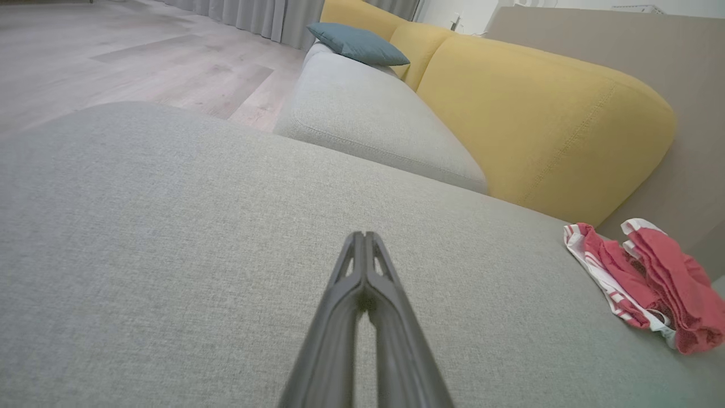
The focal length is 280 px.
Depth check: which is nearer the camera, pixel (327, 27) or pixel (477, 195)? pixel (477, 195)
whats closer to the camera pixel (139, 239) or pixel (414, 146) pixel (139, 239)
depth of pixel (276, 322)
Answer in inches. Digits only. 7.3
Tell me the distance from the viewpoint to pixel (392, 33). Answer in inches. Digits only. 96.7
